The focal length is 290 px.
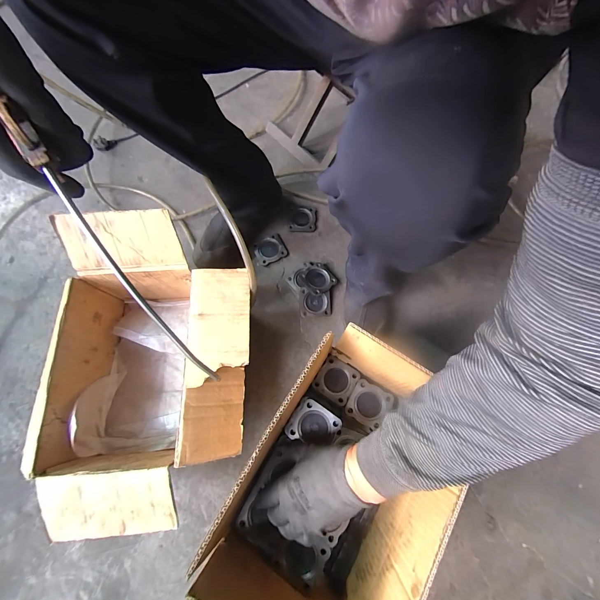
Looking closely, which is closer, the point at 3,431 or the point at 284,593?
the point at 284,593

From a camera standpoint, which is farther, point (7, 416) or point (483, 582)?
point (7, 416)

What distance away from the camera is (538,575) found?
20.02 inches

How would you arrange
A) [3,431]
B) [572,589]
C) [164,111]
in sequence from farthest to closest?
[3,431] → [572,589] → [164,111]

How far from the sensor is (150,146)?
72.8cm

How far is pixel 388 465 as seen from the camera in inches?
11.12

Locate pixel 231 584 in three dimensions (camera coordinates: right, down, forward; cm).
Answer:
(-8.3, 34.3, 34.6)

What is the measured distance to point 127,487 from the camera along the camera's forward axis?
0.416 metres

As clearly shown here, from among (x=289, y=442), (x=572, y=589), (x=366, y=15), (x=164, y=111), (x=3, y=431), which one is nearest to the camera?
(x=366, y=15)

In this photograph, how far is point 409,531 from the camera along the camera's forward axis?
14.38 inches

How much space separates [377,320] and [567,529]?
51.0cm

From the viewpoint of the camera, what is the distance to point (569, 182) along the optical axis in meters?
0.139

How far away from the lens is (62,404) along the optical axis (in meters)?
0.469

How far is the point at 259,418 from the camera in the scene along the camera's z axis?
0.580 metres

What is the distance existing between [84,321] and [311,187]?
570mm

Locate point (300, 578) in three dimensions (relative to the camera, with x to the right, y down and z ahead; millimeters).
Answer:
(1, 388, 400)

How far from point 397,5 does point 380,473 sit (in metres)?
0.381

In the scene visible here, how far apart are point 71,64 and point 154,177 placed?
405 mm

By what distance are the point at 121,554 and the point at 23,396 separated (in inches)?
14.73

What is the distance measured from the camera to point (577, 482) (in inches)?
21.97

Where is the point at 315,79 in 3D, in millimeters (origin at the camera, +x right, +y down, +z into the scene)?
(42, -599, 780)

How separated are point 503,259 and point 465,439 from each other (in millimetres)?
618

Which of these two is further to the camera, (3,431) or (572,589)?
(3,431)
